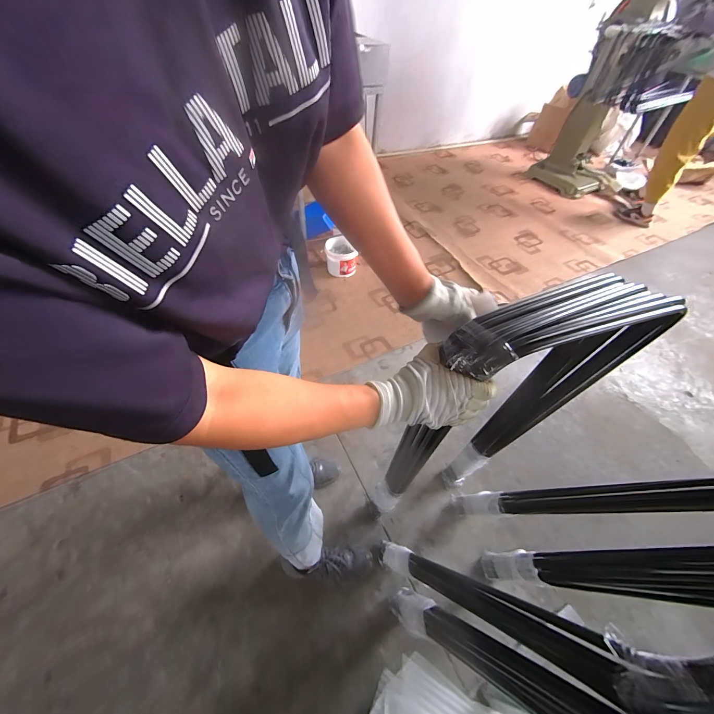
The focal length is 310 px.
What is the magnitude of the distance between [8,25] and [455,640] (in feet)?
2.796

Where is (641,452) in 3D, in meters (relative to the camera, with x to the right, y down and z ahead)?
(1.107, 0.370, 1.191)

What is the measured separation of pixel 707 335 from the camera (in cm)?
148.9

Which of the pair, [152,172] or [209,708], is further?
[209,708]

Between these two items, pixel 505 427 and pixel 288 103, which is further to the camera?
pixel 505 427

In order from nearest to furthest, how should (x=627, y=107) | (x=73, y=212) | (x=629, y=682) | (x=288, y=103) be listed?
1. (x=73, y=212)
2. (x=288, y=103)
3. (x=629, y=682)
4. (x=627, y=107)

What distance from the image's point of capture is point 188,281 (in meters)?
0.191

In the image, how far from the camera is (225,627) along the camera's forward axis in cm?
81.0

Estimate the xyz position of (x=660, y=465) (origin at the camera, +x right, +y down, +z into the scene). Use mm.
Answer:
(1153, 413, 1164)

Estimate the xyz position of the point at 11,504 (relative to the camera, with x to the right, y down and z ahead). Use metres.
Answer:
(-1.116, 0.478, 0.991)

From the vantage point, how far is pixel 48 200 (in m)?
0.124

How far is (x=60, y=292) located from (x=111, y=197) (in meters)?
0.049

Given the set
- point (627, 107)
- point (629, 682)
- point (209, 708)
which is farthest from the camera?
point (627, 107)

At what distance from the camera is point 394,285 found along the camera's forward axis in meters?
0.377

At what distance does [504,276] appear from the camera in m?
1.827

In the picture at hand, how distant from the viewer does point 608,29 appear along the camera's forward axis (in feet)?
5.710

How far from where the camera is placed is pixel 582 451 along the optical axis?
1.168m

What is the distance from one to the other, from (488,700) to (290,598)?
1.737 ft

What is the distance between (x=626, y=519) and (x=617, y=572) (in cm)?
46.1

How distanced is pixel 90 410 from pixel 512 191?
2.907 m

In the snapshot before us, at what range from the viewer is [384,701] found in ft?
2.353

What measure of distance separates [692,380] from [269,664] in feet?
6.287

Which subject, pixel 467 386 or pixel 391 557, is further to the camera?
pixel 391 557
